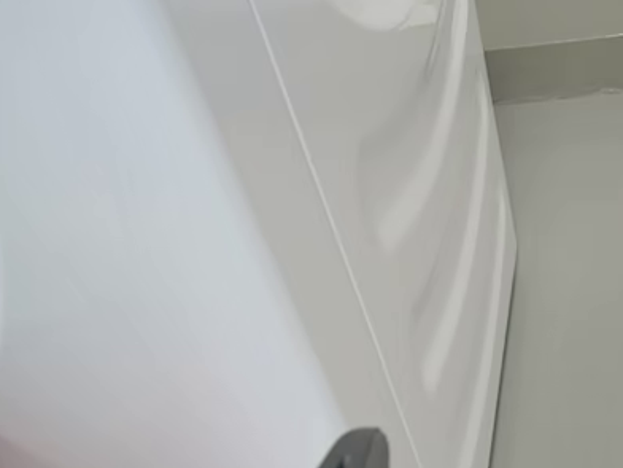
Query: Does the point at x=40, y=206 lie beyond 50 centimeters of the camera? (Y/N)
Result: N
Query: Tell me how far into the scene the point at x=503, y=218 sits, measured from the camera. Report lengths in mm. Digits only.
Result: 671
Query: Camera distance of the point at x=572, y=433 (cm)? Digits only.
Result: 55.5
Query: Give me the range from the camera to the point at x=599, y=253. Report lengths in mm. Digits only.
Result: 717
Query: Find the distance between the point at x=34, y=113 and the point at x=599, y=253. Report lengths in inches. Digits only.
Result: 23.0
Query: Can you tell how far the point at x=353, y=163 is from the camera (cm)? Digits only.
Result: 33.9
